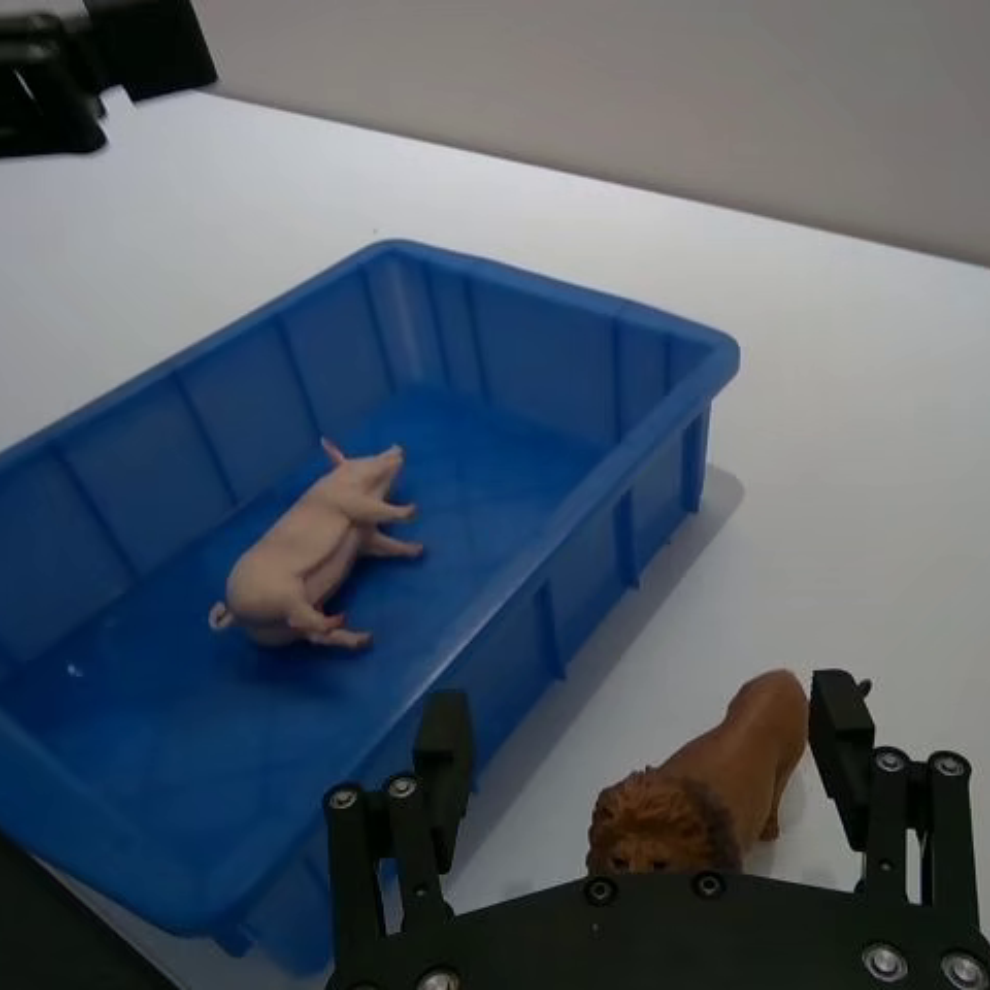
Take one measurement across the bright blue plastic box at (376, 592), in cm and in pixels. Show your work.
Actual size ≈ 18.3 cm
Opposite edges: (121, 385), (526, 714)
Size in the image = √((526 − 121)² + (714 − 385)²) = 522 px
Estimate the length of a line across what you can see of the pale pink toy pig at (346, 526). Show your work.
Actual size ≈ 8.9 cm
Opposite edges: (276, 644), (394, 446)
Size in the image = √((394 − 276)² + (644 − 446)²) = 230 px
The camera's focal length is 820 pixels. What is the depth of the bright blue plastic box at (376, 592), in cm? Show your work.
Depth = focal length × actual size / size in the image = 820 × 18.3 / 522 = 28.7 cm
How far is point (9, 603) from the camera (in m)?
0.267
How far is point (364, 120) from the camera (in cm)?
67.8
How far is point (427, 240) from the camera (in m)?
0.526
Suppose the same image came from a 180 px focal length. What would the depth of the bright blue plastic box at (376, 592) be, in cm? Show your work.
Depth = focal length × actual size / size in the image = 180 × 18.3 / 522 = 6.3 cm
